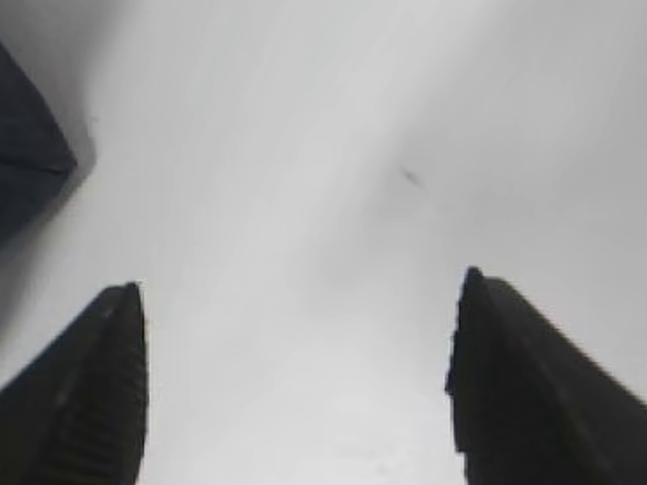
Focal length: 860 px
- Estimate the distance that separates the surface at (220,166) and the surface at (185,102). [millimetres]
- Around 22 mm
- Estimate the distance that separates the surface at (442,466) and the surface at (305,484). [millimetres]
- Around 37 mm
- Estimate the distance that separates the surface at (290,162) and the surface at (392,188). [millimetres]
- Around 30 mm
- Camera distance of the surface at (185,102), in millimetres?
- Around 252 mm
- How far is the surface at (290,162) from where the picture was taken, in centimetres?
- Around 24.3 cm
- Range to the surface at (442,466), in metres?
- Around 0.231 m
